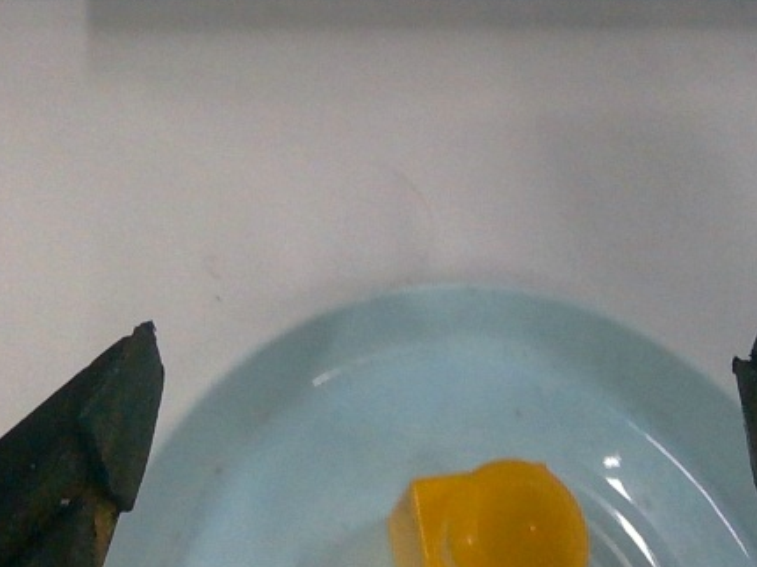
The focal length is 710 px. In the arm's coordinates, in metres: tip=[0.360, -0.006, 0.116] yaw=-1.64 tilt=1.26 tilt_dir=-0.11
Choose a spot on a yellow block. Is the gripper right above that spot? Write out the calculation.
Yellow block: pixel (492, 539)
Going straight down, the gripper lands at: (397, 503)
Offset right in the picture ≈ 0.015 m
Offset up in the picture ≈ -0.011 m
Picture right, in the arm's axes = (cos(yaw), sin(yaw)) = (cos(-1.64), sin(-1.64)) = (-0.069, -0.998)
Picture up, in the arm's axes = (-sin(yaw), cos(yaw)) = (0.998, -0.069)
Move = offset right × picture right + offset up × picture up = 0.015 × (-0.069, -0.998) + (-0.011) × (0.998, -0.069) = (-0.012, -0.014) m
Target = tip + move = (0.360, -0.006) + (-0.012, -0.014) = (0.348, -0.020) m
Length of the move = √((-0.012)² + (-0.014)²) = 0.018 m
Lined up (within 0.02 m)? 0.018 < 0.02, so yes
